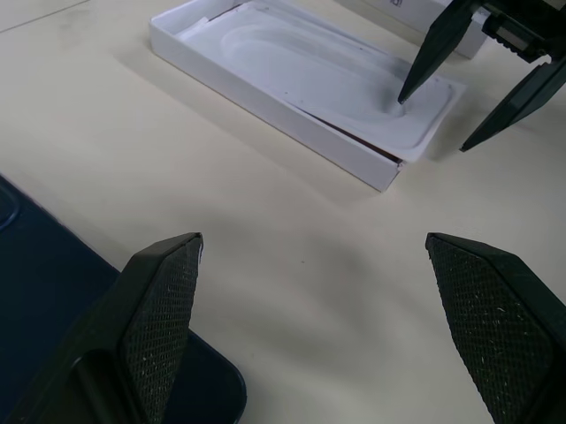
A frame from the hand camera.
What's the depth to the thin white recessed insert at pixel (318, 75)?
approx. 23.4 cm

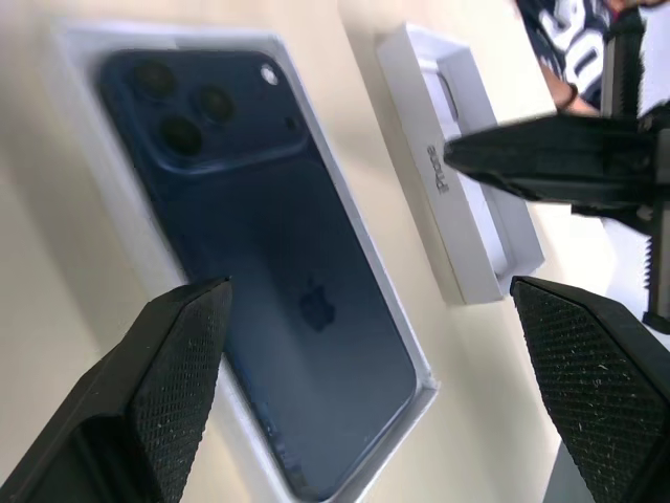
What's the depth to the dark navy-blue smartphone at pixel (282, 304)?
approx. 14.1 cm

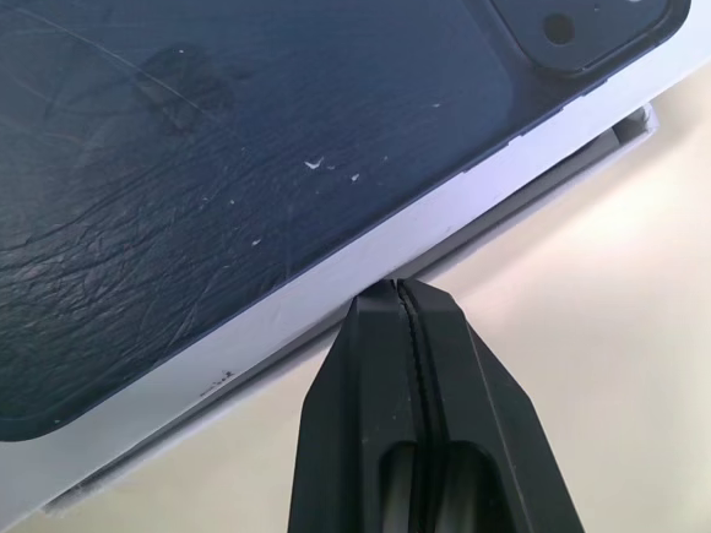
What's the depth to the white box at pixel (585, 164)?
approx. 11.7 cm

